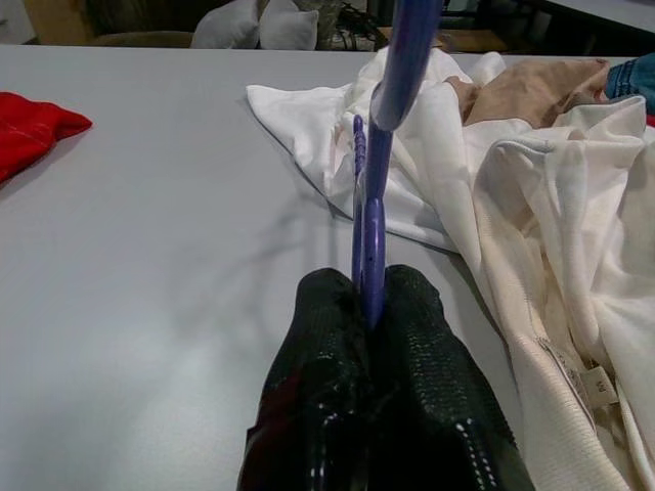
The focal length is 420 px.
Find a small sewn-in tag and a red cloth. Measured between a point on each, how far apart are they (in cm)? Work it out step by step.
Small sewn-in tag: pixel (599, 388), depth ≈ 16.4 cm
Red cloth: pixel (33, 127), depth ≈ 31.5 cm
Gap in the image plane ≈ 36.2 cm
Depth gap = 31.5 - 16.4 = 15.1 cm
Distance = √(gap in the image plane² + depth gap²) = √(36.2² + 15.1²) = 39.2 cm
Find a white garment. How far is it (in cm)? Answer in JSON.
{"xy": [547, 210], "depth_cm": 19.7}
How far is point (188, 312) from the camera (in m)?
0.212
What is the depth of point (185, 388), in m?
0.179
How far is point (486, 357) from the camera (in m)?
0.199
